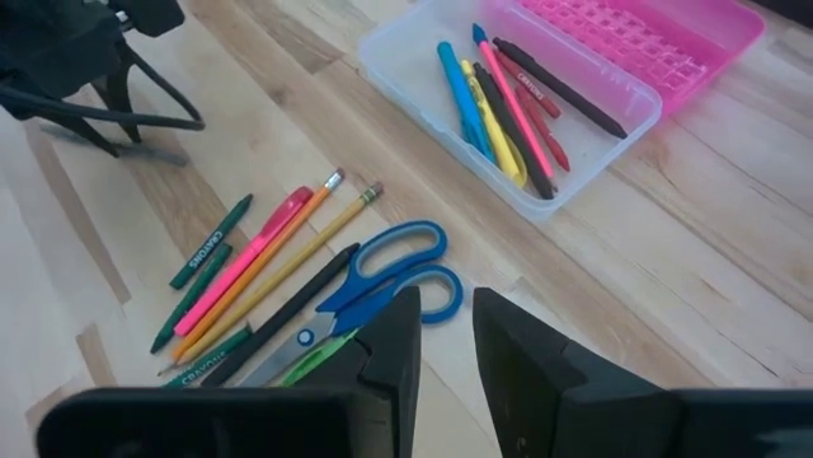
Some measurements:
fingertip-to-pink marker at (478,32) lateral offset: Right by 2.1 inches
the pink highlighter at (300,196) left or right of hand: Left
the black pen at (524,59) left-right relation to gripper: Right
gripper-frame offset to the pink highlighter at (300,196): Left by 3.6 inches; down by 1.2 inches; forward by 8.2 inches
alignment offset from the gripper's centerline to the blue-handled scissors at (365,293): Left by 1.5 inches; down by 3.2 inches
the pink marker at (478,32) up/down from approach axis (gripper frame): Up by 3.7 inches
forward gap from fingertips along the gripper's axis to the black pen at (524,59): 11.3 inches
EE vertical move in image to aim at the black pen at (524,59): Up
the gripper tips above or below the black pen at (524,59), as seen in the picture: Below
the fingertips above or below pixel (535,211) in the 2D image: Below
